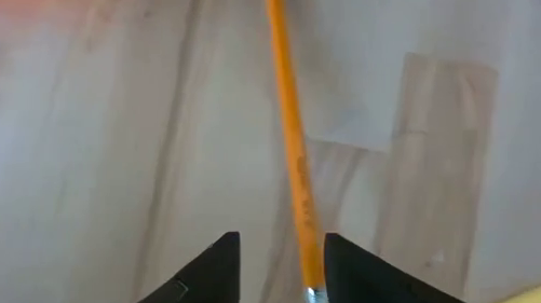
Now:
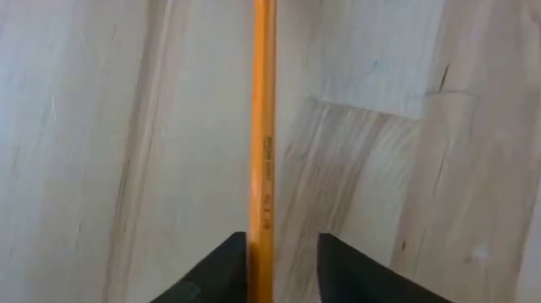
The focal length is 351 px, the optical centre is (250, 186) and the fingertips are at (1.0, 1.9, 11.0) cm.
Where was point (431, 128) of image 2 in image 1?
[397, 160]
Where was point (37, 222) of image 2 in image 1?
[80, 233]
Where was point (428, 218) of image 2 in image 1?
[397, 231]
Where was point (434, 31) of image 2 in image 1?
[397, 87]
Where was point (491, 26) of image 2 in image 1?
[438, 85]
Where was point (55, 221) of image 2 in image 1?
[95, 232]
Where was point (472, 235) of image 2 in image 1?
[431, 245]
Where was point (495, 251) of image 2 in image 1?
[448, 258]
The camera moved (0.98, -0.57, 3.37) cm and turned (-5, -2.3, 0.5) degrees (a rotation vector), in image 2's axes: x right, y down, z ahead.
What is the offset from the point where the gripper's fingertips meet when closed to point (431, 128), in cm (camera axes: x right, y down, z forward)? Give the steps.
In image 1: (397, 160)
Lens distortion: small
Without the rotation = (397, 160) rotated by (5, 2.3, -0.5) degrees = (415, 127)
Disparity in x = 415 - 431 = -16 px
Pixels from centre = 415 - 250 = 165 px
Depth = (focal length * move right - pixels from centre * move ahead) / disparity = (351 * 0.98 - 165 * 3.37) / (-16) = (343.98 - 556.05) / (-16) = -212.07 / (-16) = 13.3 cm
Right of the camera = (x - centre x) * depth / focal length = (431 - 250) * 13.3 / 351 = 6.9 cm
Down from the camera = (y - centre y) * depth / focal length = (128 - 186) * 13.3 / 351 = -2.2 cm
Offset = (right, down, depth) - fingertips = (6.9, -2.2, 13.3) - (1.0, 1.9, 11.0) = (5.9, -4.1, 2.3) cm
Would the fingertips close on that exact spot? no
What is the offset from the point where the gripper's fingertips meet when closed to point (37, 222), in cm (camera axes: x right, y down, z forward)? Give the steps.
In image 1: (80, 233)
Lens distortion: small
Without the rotation = (80, 233) rotated by (5, 2.3, -0.5) degrees = (99, 203)
Disparity in x = 99 - 37 = 62 px
Pixels from centre = 99 - 250 = -151 px
Depth = (focal length * move right - pixels from centre * move ahead) / disparity = (351 * 0.98 - (-151) * 3.37) / 62 = (343.98 - (-508.87)) / 62 = 852.85 / 62 = 13.8 cm
Right of the camera: about -8.5 cm
Down from the camera: about 1.5 cm
Offset = (right, down, depth) - fingertips = (-8.5, 1.5, 13.8) - (1.0, 1.9, 11.0) = (-9.5, -0.4, 2.8) cm
Would the fingertips close on that exact spot? no
